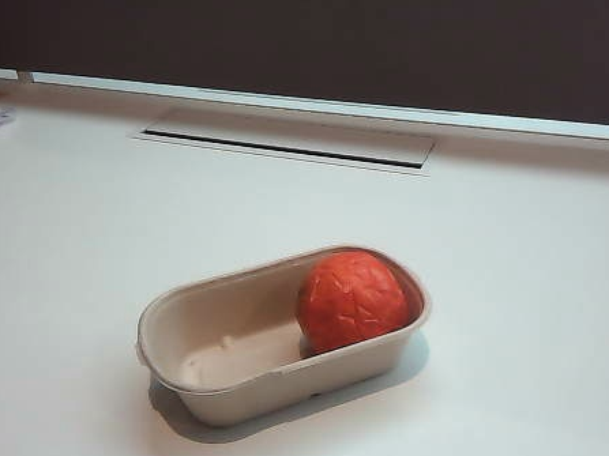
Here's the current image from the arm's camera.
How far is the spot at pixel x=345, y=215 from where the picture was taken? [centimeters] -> 61.3 centimeters from the camera.
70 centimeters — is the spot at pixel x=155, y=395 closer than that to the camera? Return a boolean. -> True
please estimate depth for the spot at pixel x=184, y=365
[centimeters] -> Approximately 43.0 centimeters.
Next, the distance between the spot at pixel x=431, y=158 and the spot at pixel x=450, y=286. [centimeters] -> Roughly 25.2 centimeters.
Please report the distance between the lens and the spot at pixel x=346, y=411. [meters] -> Roughly 0.392 meters.
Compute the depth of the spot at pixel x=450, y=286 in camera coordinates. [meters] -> Looks like 0.505 meters.
